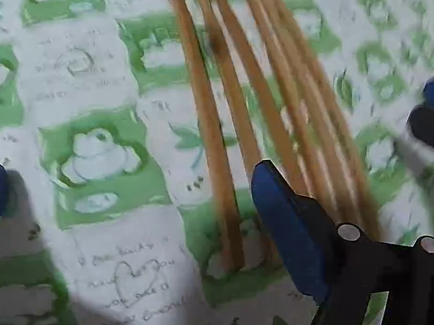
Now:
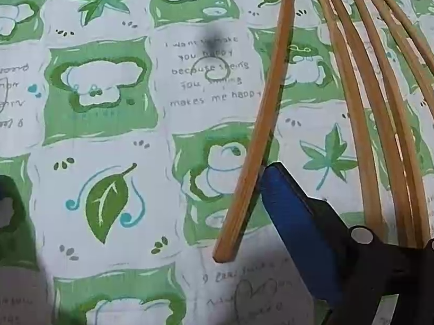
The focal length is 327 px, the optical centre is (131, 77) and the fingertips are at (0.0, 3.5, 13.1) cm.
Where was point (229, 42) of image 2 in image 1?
[93, 34]
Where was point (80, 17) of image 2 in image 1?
out of view
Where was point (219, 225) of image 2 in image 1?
[88, 210]
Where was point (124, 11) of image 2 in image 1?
out of view
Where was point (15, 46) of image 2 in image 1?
out of view
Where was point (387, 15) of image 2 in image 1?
out of view
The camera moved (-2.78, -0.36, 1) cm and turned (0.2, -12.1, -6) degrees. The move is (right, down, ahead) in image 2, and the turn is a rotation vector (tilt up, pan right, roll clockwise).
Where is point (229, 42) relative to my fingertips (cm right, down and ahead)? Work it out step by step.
Match in image 1: (93, 34)
Lens distortion: small
Without the rotation = (93, 34) rotated by (-0.2, 12.1, 6) degrees = (167, 35)
Parallax in x = 167 - 229 = -62 px
Pixels from centre = 167 - 131 = 36 px
Depth = (focal length * move right - pixels from centre * move ahead) / parallax = (327 * (-2.78) - 36 * 1) / (-62) = (-909.06 - 36) / (-62) = -945.06 / (-62) = 15.2 cm
Right of the camera ≈ 4.7 cm
Down from the camera ≈ -1.7 cm
From the fingertips = (right, down, depth) - fingertips = (4.7, -1.7, 15.2) - (0.0, 3.5, 13.1) = (4.7, -5.2, 2.1) cm
Would closing now pinch that exact spot? no
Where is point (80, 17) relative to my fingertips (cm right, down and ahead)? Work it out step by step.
Match in image 1: out of view, so can't triangulate
Estimated depth ≈ 15.3 cm
Right of the camera = (x - centre x) * depth / focal length = (80 - 131) * 15.3 / 327 = -2.4 cm
Down from the camera = (y - centre y) * depth / focal length = (17 - 77) * 15.3 / 327 = -2.8 cm
From the fingertips = (right, down, depth) - fingertips = (-2.4, -2.8, 15.3) - (0.0, 3.5, 13.1) = (-2.4, -6.3, 2.2) cm
Would closing now pinch that exact spot? no
